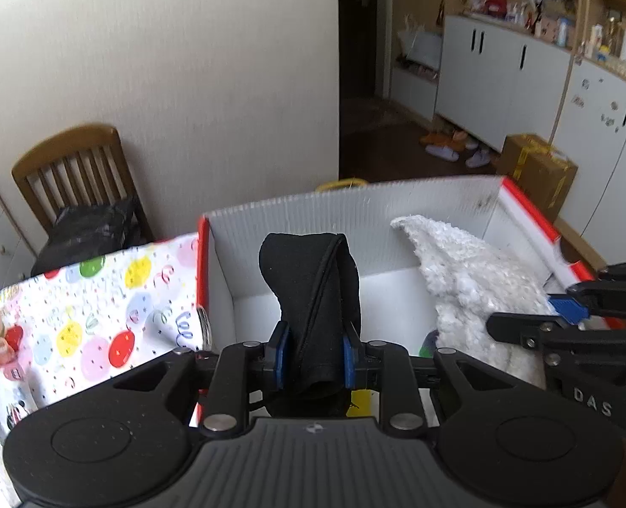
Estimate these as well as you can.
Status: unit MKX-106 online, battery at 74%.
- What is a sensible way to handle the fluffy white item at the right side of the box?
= Grip it gently and lift it slowly so that its soft material doesn't snag.
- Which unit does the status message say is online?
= MKX-106
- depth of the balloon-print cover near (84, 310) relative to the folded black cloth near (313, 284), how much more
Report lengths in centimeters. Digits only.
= 15.5
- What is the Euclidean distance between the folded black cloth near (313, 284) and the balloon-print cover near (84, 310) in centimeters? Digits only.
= 31.3
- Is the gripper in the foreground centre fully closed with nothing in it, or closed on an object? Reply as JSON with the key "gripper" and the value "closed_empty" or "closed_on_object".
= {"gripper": "closed_on_object"}
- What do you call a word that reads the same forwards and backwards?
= A palindrome
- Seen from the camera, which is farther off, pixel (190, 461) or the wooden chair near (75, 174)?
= wooden chair near (75, 174)
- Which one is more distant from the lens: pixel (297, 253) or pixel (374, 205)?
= pixel (374, 205)
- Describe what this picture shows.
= A black gripper holds a piece of dark fabric over an open white box with red edges, next to a balloon-patterned tablecloth, with a wooden chair and white cabinets behind.
